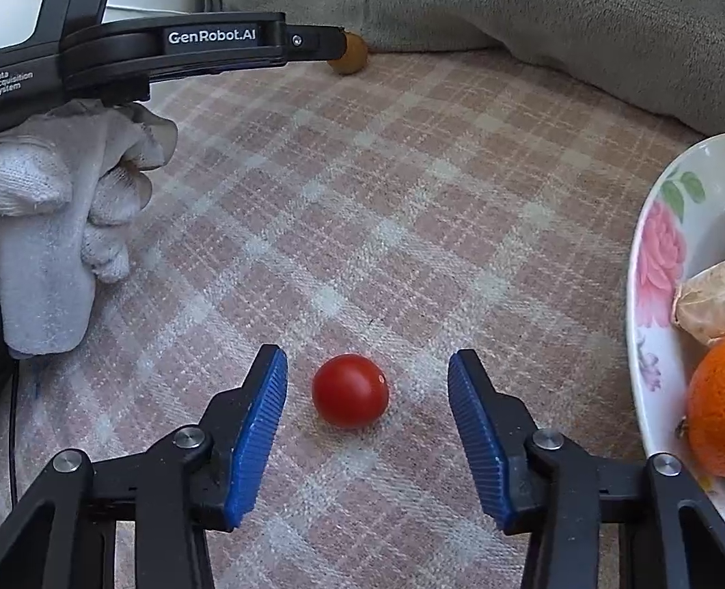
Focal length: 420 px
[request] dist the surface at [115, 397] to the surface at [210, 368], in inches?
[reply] About 2.3 inches apart.
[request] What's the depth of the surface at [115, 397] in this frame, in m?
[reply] Maybe 0.171 metres.
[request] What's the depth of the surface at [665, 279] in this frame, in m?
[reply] I'd say 0.107 metres.
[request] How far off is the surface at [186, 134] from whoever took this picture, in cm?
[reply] The surface at [186, 134] sits about 25.9 centimetres away.
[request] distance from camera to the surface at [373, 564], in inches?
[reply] I'd estimate 4.6 inches.
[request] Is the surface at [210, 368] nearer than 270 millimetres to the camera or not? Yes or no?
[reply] Yes.
